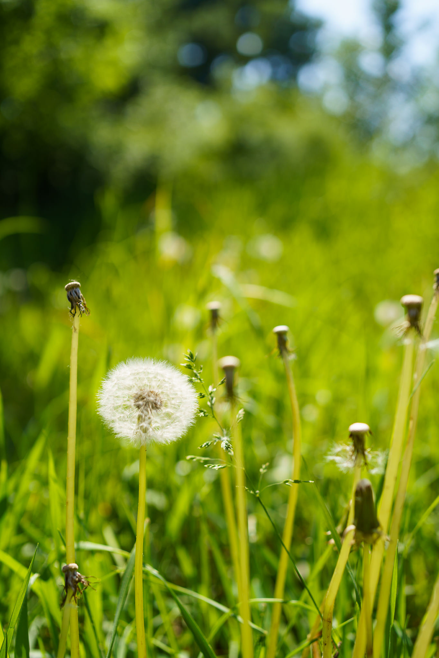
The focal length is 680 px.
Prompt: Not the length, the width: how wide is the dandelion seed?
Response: Looks like 4.5 cm.

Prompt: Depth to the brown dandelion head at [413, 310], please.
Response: 30.2 cm or so.

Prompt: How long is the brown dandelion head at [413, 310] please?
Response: About 1.7 cm.

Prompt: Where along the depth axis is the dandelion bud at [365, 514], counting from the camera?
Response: 27.0 cm, roughly.

